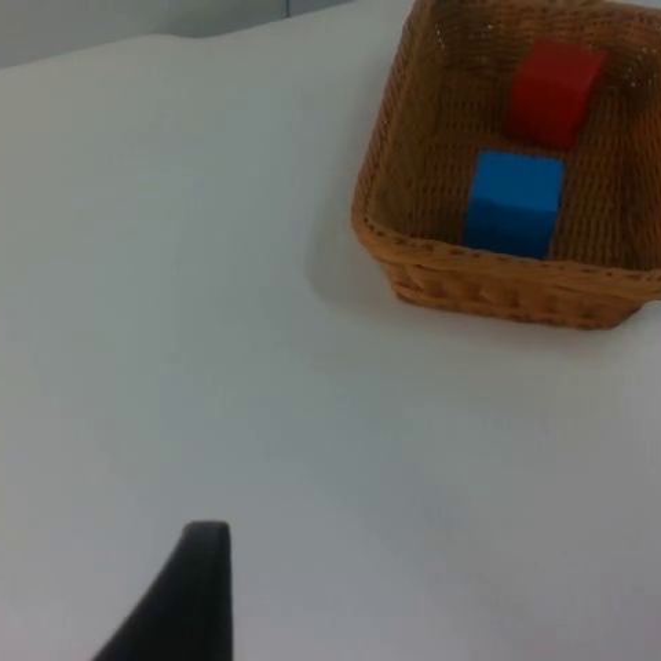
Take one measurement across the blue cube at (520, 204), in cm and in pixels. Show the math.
Real span ≈ 4.9 cm
Endpoints: (469, 196), (558, 210)
Apparent span = √((558 - 469)² + (210 - 196)²) = 90 px
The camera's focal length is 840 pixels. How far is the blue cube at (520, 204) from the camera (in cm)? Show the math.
Distance = focal length × real span / apparent span = 840 × 4.9 / 90 = 45.7 cm
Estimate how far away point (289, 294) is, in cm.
53.2
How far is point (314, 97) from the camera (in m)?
0.67
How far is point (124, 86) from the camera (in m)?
0.69
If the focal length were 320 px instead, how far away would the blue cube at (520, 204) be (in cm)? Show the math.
Distance = focal length × real span / apparent span = 320 × 4.9 / 90 = 17.4 cm
